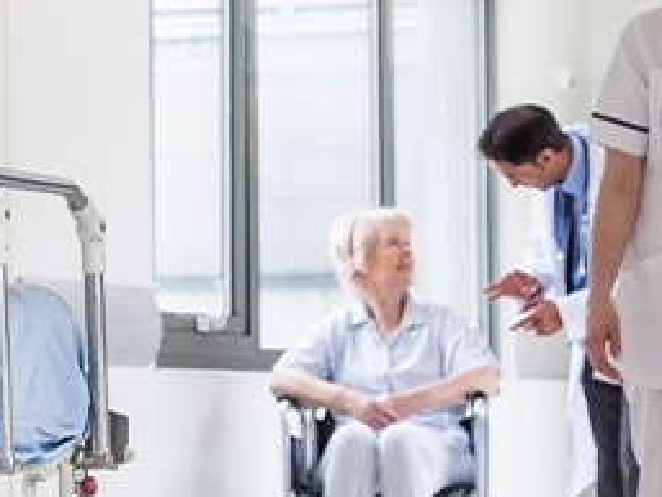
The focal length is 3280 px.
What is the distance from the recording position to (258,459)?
791cm

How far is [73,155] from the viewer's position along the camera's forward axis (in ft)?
21.7

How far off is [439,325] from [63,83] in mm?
1295

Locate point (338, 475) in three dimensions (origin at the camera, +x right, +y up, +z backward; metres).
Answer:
(0.01, -0.50, -7.24)

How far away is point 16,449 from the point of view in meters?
4.14

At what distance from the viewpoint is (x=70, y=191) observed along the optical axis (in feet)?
14.1

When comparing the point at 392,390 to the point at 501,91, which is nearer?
the point at 392,390

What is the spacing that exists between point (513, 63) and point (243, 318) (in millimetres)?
2645

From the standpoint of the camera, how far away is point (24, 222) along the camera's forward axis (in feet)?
20.0

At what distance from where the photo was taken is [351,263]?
7.57 m

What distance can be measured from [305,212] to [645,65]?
13.7 feet

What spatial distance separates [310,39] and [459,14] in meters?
1.59

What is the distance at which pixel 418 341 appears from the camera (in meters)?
7.44

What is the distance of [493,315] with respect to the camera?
1042 centimetres

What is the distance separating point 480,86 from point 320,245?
1554 mm

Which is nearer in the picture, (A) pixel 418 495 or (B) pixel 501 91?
(A) pixel 418 495

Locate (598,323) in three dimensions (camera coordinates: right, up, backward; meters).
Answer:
(0.38, -0.11, -4.80)

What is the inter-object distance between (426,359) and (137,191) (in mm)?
820

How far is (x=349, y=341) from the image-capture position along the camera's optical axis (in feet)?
24.6

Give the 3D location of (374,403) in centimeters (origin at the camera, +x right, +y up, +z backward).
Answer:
(9, -34, -726)
